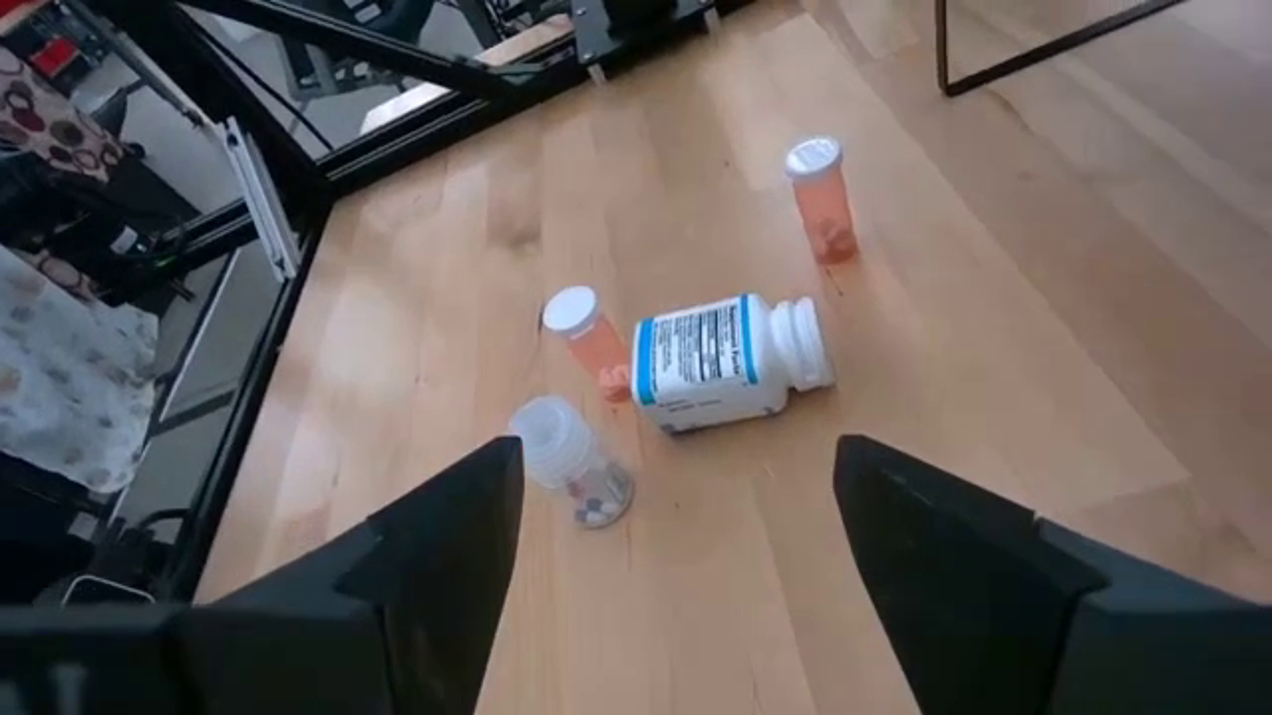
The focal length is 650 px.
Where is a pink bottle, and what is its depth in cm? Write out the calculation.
Location: (815, 157)
Opposite edges: (797, 204), (846, 197)
Size in pixels = sqrt((846 - 797)**2 + (204 - 197)**2) = 49 px
Physical size ~ 2.3 cm
Distance = focal length * physical size / size in pixels = 650 * 2.3 / 49 = 30.5 cm
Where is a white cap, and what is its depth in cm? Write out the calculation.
Location: (792, 318)
Opposite edges: (787, 302), (812, 388)
Size in pixels = sqrt((812 - 787)**2 + (388 - 302)**2) = 90 px
Physical size ~ 3.8 cm
Distance = focal length * physical size / size in pixels = 650 * 3.8 / 90 = 27.4 cm
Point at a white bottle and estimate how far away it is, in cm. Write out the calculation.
Location: (730, 350)
Opposite edges: (633, 385), (818, 339)
Size in pixels = sqrt((818 - 633)**2 + (385 - 339)**2) = 191 px
Physical size ~ 8.0 cm
Distance = focal length * physical size / size in pixels = 650 * 8.0 / 191 = 27.2 cm
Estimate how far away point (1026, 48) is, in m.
0.373
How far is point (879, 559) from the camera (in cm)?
9.5
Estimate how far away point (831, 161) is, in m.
0.285
